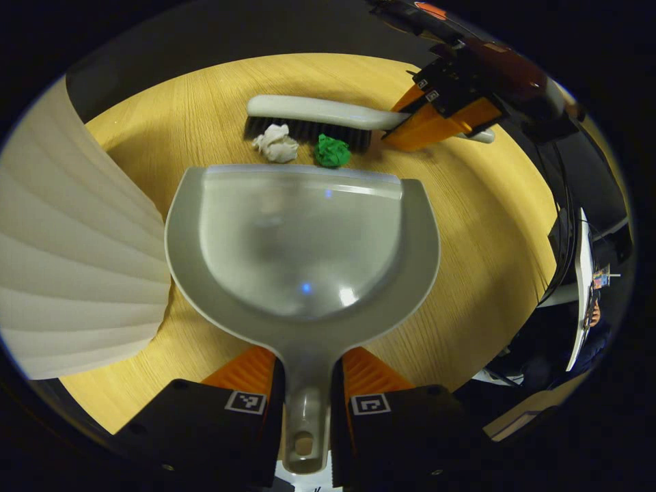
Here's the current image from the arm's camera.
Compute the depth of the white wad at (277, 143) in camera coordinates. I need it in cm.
approximately 17.0 cm
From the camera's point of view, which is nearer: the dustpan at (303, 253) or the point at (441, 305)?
the dustpan at (303, 253)
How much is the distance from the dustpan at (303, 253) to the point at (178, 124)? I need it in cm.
approximately 26.3 cm
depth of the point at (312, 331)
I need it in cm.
approximately 12.9 cm
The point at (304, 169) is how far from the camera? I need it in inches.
approximately 6.3 in
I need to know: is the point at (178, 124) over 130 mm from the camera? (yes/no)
yes
